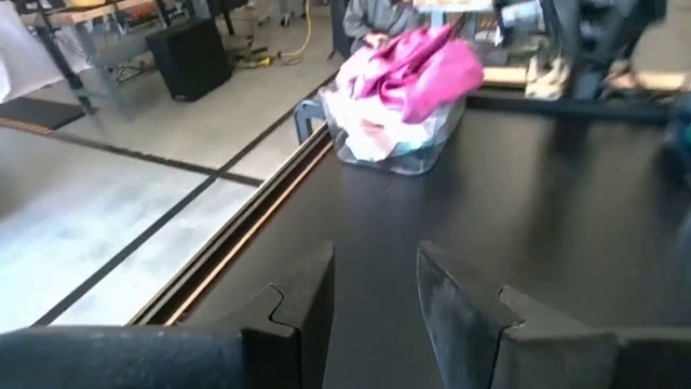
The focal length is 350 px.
**Question:** How far must the end effector move forward until its tips are level with the magenta towel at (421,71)? Report lengths in centimeters. A rough figure will do.
**Answer:** Around 42 centimeters to go.

**Question:** In the end effector's frame, where vertically is the magenta towel compared with the gripper's line of pointing? Report lengths in centimeters. A rough figure will do.
**Answer:** About 5 centimeters up.

**Question:** left or right of the gripper, the magenta towel?
**Answer:** Easy: right.

